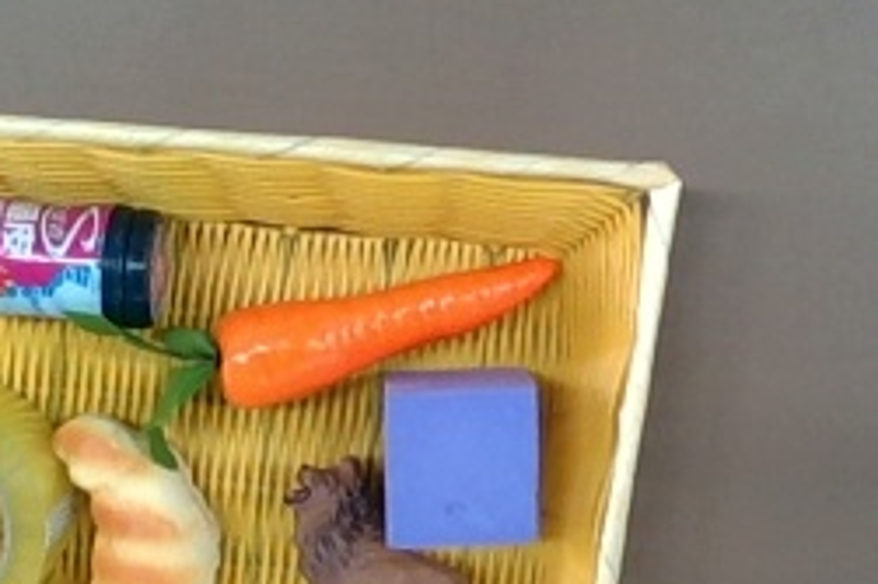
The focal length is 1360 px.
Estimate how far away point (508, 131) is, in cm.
56.4
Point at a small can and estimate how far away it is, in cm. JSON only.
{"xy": [19, 253], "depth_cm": 51.5}
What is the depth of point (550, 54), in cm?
55.8
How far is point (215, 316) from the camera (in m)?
0.57
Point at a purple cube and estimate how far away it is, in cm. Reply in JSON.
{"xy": [459, 428], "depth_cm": 52.3}
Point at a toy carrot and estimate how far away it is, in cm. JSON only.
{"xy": [274, 351], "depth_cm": 53.9}
